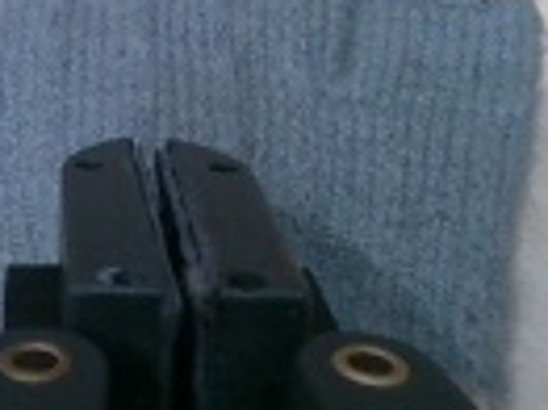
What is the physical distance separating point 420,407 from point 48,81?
7.6cm

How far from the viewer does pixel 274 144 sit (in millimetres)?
117

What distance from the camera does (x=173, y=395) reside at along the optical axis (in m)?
0.077

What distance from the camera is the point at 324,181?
0.117 m

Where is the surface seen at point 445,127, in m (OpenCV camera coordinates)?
(0.019, -0.009, 0.114)

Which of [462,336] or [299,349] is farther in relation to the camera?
[462,336]

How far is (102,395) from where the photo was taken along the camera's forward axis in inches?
2.54

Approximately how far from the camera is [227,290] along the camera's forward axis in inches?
2.89

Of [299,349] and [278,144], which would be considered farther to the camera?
[278,144]

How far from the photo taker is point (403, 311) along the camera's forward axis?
116mm

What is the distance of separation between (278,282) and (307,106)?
46mm

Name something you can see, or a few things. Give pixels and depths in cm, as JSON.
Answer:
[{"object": "grey palm", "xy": [102, 35], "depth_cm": 12.5}]

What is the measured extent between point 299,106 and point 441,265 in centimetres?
2.5

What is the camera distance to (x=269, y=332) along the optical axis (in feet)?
0.244

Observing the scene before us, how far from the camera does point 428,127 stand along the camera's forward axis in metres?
0.114

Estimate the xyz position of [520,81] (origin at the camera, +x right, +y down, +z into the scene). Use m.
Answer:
(0.028, -0.015, 0.114)
